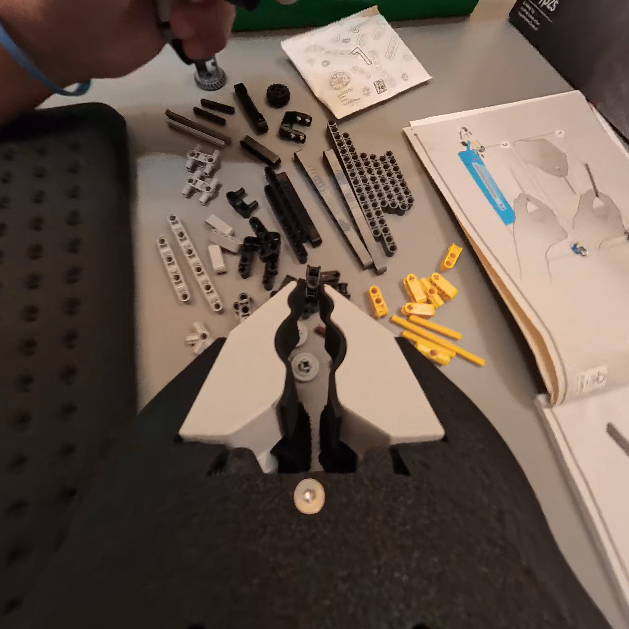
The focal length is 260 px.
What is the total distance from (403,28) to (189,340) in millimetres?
379

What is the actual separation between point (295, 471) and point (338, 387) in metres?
0.120

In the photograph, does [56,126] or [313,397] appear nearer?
[313,397]

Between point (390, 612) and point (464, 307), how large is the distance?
0.654 feet

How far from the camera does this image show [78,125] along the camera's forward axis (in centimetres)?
20.3

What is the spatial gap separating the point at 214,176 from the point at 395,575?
25.7 cm

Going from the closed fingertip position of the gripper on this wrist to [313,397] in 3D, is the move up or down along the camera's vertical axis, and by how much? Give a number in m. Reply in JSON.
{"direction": "down", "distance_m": 0.072}

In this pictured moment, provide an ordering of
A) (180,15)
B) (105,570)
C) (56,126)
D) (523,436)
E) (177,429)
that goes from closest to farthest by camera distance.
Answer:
1. (105,570)
2. (177,429)
3. (180,15)
4. (523,436)
5. (56,126)

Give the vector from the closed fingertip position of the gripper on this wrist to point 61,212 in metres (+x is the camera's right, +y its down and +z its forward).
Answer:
(-0.175, -0.056, 0.031)

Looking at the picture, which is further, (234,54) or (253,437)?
(234,54)

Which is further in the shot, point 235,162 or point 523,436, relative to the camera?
point 235,162

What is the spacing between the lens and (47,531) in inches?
5.35

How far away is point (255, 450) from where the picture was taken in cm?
6.8

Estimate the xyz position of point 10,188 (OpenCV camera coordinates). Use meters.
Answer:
(-0.214, -0.089, 0.186)

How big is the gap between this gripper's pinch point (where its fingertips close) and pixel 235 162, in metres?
0.152

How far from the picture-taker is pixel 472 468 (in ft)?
0.188

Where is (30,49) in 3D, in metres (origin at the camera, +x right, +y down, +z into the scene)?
(-0.162, -0.151, 0.150)

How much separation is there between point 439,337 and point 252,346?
148mm

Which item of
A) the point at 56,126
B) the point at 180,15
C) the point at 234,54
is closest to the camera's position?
the point at 180,15

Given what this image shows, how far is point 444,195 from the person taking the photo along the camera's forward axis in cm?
21.5

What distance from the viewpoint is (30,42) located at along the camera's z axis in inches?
5.79

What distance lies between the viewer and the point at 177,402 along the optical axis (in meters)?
0.072

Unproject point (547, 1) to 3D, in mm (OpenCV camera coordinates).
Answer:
(225, -302, 255)

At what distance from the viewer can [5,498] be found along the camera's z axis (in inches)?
5.46

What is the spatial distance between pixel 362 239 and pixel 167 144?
0.613 feet

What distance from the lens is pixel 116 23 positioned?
15.0 centimetres

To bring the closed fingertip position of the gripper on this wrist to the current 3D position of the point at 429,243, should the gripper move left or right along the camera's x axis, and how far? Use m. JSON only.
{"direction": "right", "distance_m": 0.094}
